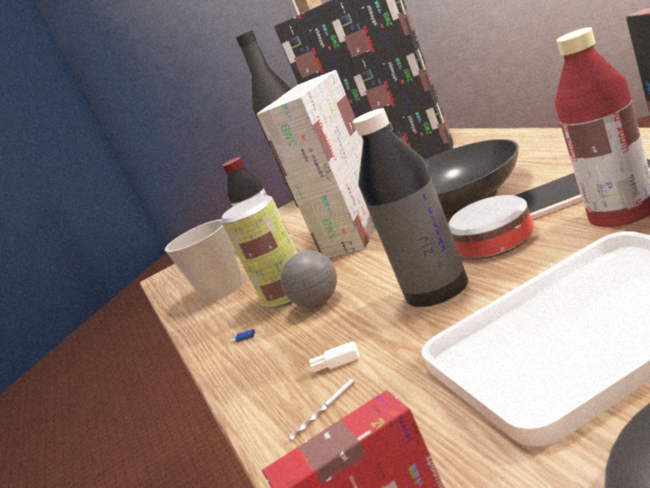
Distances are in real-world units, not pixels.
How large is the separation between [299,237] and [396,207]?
16.19 inches

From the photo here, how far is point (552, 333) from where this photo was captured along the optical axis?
49.0 centimetres

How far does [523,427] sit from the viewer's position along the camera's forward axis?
1.296 ft

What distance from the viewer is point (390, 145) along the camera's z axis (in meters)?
0.575

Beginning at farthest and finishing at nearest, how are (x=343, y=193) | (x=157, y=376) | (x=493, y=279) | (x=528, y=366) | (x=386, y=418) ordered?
1. (x=157, y=376)
2. (x=343, y=193)
3. (x=493, y=279)
4. (x=528, y=366)
5. (x=386, y=418)

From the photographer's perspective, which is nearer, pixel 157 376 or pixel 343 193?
pixel 343 193

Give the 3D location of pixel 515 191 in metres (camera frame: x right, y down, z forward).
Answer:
(0.234, -0.064, 0.790)

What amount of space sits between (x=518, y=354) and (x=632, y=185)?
0.719ft

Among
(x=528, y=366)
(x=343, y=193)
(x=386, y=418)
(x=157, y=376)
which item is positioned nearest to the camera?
(x=386, y=418)

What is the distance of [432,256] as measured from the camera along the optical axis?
59.5 centimetres

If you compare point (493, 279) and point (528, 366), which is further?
point (493, 279)

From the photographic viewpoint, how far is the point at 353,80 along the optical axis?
104.4 centimetres

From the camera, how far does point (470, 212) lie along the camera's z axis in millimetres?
689

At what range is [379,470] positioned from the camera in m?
0.356

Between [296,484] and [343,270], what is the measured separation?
0.457m

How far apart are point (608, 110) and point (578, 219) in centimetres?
12.8

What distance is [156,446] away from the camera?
6.710 feet

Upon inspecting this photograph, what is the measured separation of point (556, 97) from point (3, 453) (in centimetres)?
254.3

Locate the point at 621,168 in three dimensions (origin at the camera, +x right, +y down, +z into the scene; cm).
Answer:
(26.8, -6.8, 58.3)

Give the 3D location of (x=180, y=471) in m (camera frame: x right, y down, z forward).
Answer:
(-0.418, 0.658, 1.863)

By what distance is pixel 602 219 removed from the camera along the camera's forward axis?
0.613 m

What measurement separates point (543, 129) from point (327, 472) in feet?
2.511
